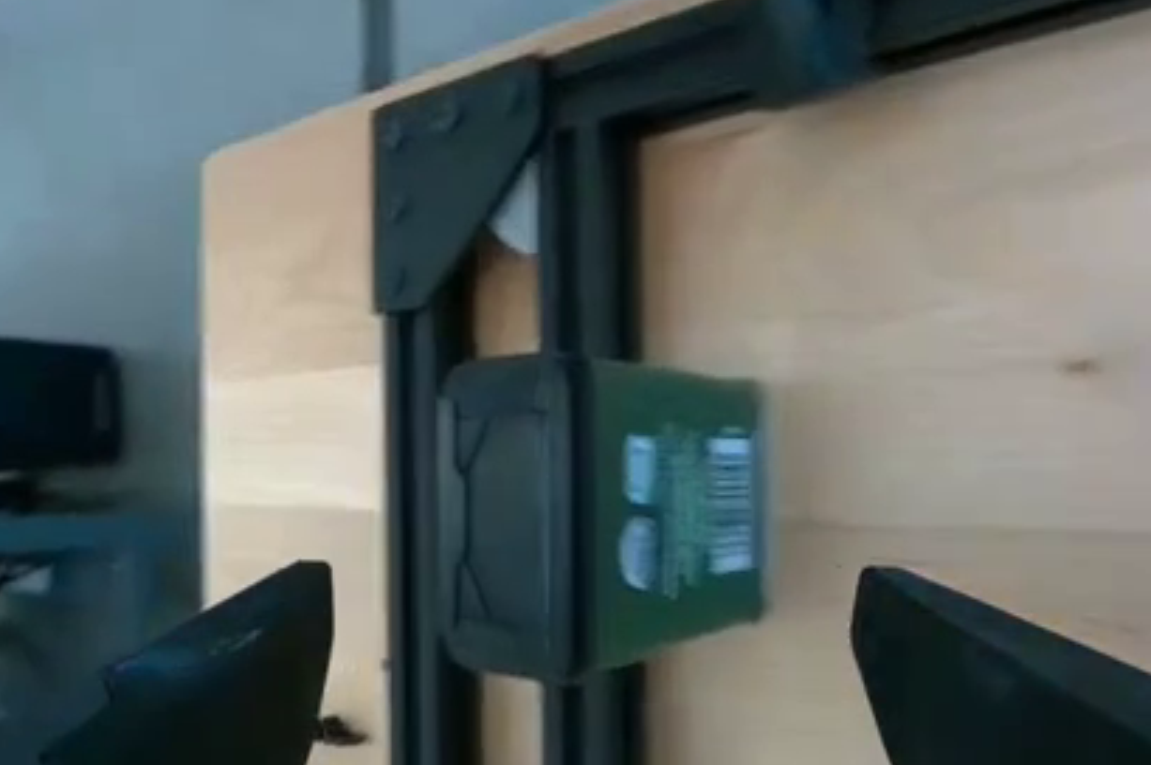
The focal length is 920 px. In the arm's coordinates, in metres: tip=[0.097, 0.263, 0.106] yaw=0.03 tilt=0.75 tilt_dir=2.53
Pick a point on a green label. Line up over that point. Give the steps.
Green label: pixel (600, 513)
Where the gripper would land: (853, 568)
Offset right in the picture ≈ -0.023 m
Offset up in the picture ≈ 0.013 m
Picture right, in the arm's axes = (cos(yaw), sin(yaw)) = (cos(0.03), sin(0.03)) = (1.000, 0.030)
Picture up, in the arm's axes = (-sin(yaw), cos(yaw)) = (-0.030, 1.000)
Move = offset right × picture right + offset up × picture up = -0.023 × (1.000, 0.030) + 0.013 × (-0.030, 1.000) = (-0.023, 0.012) m
New position = tip + move = (0.097, 0.263) + (-0.023, 0.012) = (0.074, 0.275) m
Distance to move = √((-0.023)² + 0.012²) = 0.026 m
Lined up before the move (within 0.02 m)? 0.026 ≥ 0.02, so no
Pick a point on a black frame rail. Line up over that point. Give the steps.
Black frame rail: pixel (583, 133)
Where the gripper would land: (853, 568)
Offset right in the picture ≈ -0.057 m
Offset up in the picture ≈ 0.108 m
Picture right, in the arm's axes = (cos(yaw), sin(yaw)) = (cos(0.03), sin(0.03)) = (1.000, 0.030)
Picture up, in the arm's axes = (-sin(yaw), cos(yaw)) = (-0.030, 1.000)
Move = offset right × picture right + offset up × picture up = -0.057 × (1.000, 0.030) + 0.108 × (-0.030, 1.000) = (-0.060, 0.106) m
New position = tip + move = (0.097, 0.263) + (-0.060, 0.106) = (0.037, 0.369) m
Distance to move = √((-0.060)² + 0.106²) = 0.122 m
Lined up before the move (within 0.02 m)? 0.122 ≥ 0.02, so no
